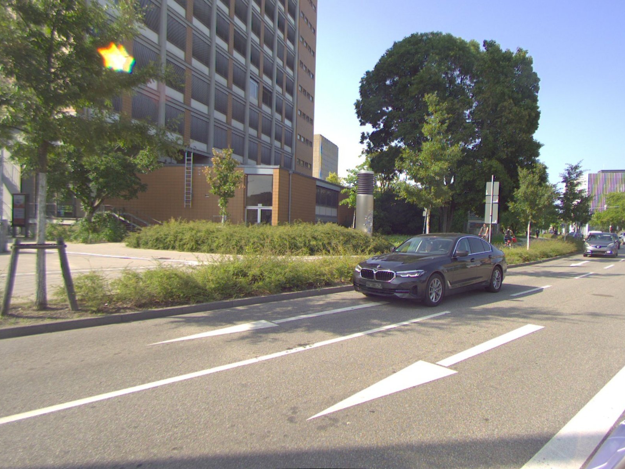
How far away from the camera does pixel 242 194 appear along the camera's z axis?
26.3 m

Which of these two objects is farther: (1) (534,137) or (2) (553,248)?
(1) (534,137)

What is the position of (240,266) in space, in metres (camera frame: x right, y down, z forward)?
(-1.65, 0.71, 8.99)

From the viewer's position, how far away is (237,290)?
27.9 ft

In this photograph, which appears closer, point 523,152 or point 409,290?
point 409,290

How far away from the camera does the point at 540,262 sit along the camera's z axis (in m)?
19.1

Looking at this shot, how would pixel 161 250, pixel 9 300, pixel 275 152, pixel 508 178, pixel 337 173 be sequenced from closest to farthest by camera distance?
pixel 9 300 < pixel 161 250 < pixel 508 178 < pixel 275 152 < pixel 337 173

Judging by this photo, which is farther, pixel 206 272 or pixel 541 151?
pixel 541 151

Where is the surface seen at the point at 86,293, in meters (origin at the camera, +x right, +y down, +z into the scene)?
(-3.94, 0.99, 6.89)

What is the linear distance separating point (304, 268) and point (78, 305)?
470 centimetres

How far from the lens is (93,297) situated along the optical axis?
6.94m

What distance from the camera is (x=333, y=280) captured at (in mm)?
9914

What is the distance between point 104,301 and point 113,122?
10.1ft

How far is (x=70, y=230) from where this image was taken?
73.1ft

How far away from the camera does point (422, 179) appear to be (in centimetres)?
1369

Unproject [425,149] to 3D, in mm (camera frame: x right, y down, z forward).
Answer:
(4077, -2970, 13894)

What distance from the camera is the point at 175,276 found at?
24.8 feet

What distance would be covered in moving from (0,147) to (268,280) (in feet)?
17.1

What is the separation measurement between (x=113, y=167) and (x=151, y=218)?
6.03m

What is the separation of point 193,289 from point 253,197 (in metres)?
20.6

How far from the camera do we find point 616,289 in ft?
32.9

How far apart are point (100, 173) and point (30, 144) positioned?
17795 mm

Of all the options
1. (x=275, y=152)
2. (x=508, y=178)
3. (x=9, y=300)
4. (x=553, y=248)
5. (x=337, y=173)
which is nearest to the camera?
(x=9, y=300)
